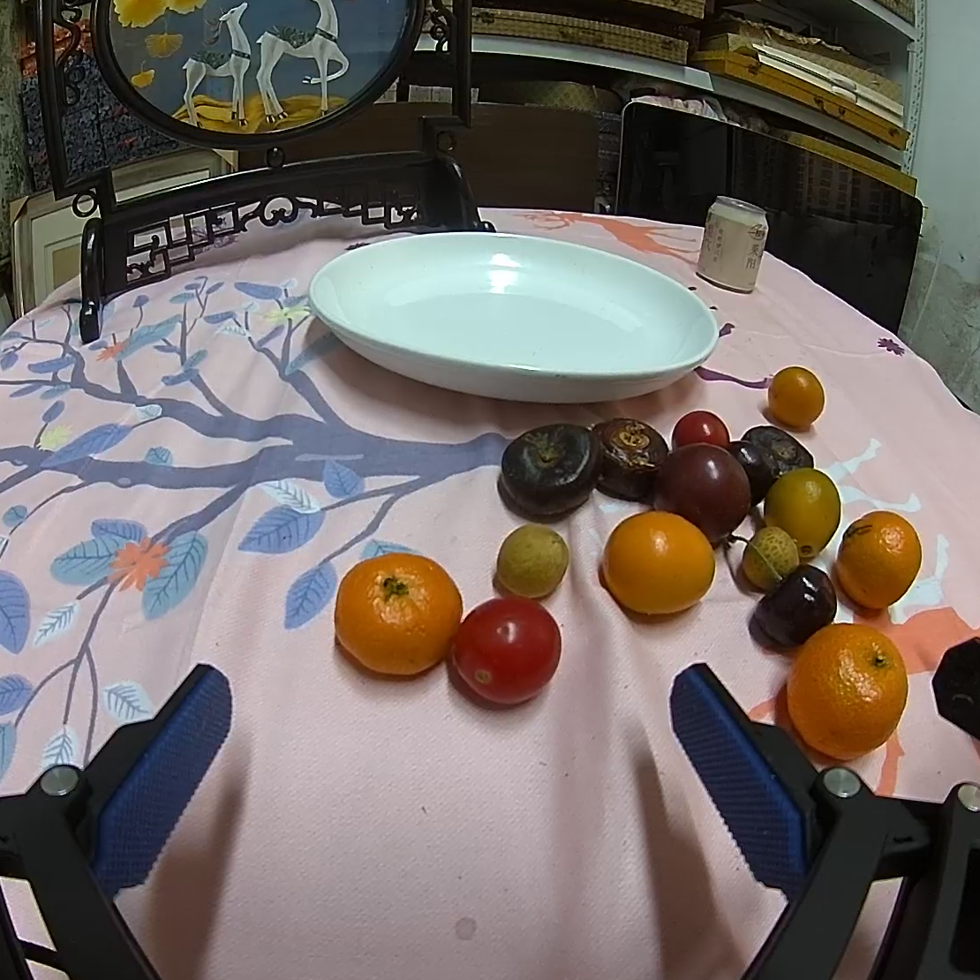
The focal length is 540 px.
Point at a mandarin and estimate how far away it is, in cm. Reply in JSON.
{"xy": [398, 613], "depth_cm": 15.0}
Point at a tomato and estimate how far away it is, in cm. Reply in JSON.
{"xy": [507, 651], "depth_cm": 14.5}
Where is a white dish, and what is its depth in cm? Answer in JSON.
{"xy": [511, 314], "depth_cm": 35.1}
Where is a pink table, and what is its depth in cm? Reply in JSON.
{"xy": [8, 482], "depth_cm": 22.6}
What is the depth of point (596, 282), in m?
0.390
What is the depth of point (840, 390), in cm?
31.8
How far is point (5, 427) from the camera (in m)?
0.268
